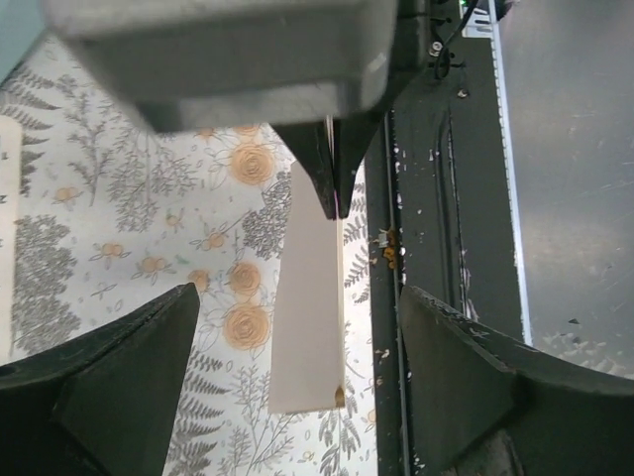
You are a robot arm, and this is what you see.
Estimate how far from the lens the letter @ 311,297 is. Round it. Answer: That's 23 centimetres.
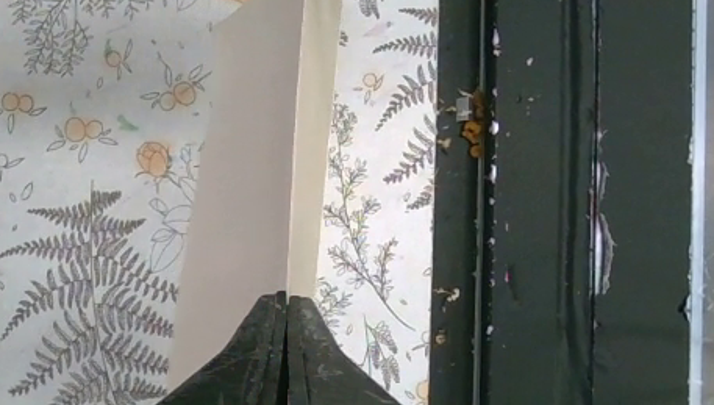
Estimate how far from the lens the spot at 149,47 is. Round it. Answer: That's 36 centimetres.
